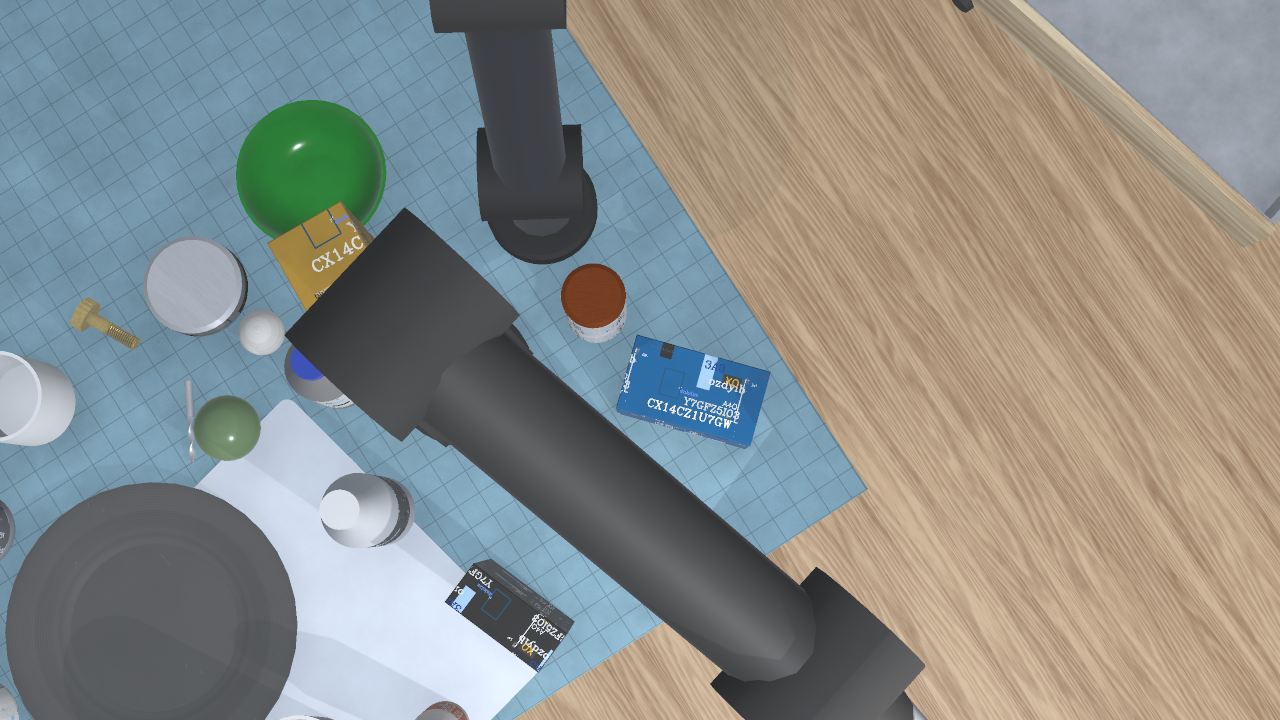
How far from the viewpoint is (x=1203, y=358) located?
2.328 m

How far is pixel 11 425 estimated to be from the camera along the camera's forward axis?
5.411 feet

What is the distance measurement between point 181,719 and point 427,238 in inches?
28.57

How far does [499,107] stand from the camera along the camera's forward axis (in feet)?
4.261

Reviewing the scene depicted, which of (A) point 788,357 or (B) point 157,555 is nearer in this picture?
(B) point 157,555

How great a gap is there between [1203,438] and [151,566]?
51.56 inches

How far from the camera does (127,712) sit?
5.334 feet

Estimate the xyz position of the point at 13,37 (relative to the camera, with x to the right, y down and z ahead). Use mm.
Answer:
(-558, -287, 1683)

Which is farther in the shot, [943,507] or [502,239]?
[943,507]

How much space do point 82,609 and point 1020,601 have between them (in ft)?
3.807

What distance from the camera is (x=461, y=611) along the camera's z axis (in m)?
1.458

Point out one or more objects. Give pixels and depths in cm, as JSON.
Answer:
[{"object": "box", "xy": [692, 392], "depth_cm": 157.7}, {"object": "ball", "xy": [227, 428], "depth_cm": 159.6}]

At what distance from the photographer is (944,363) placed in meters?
2.327

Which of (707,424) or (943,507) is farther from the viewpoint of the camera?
(943,507)

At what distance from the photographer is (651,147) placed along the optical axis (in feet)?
7.708

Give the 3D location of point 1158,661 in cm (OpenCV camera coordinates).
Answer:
(63.0, 36.6, 229.7)

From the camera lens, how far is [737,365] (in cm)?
157.9

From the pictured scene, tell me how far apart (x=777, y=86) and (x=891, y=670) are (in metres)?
1.303
